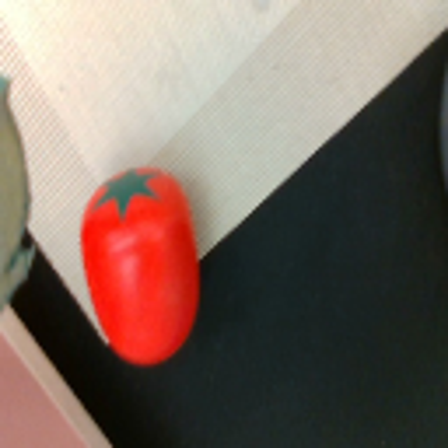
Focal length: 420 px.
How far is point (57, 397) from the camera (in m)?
0.200
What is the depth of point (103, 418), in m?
0.228
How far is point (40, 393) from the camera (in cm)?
20.4
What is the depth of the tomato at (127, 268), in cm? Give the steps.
Real size ≈ 4.1 cm
Edges: (89, 275), (193, 257)
Apparent size = √((193 - 89)² + (275 - 257)²) = 106 px
Distance from the camera = focal length · real size / apparent size = 420 · 4.1 / 106 = 16.2 cm
